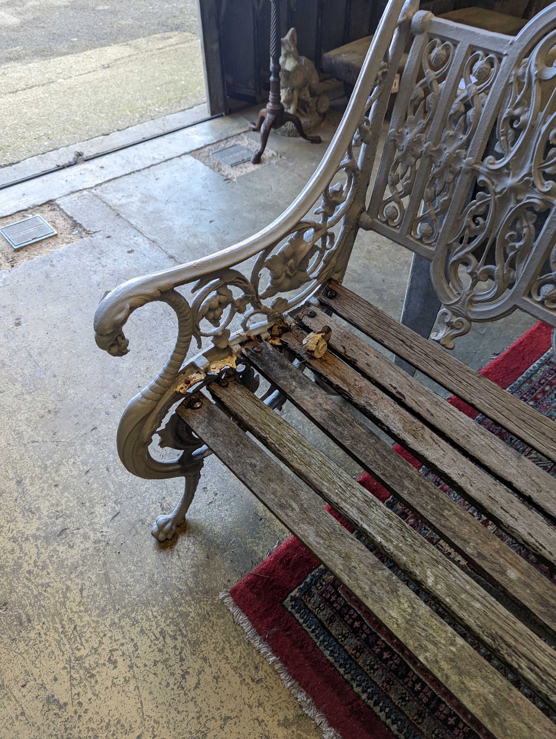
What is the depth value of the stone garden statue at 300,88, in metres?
3.11
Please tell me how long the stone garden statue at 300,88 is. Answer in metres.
0.45
